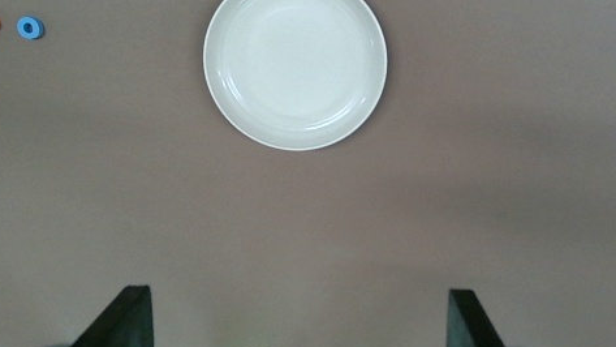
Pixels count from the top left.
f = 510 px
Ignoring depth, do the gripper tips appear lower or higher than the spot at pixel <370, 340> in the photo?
The gripper tips are higher in the photo.

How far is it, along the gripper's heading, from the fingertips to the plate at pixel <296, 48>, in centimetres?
That'd be 41.0 centimetres.

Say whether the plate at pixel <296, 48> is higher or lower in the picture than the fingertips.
In the picture, the plate at pixel <296, 48> appears higher than the fingertips.

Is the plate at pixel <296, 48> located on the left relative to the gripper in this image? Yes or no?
yes

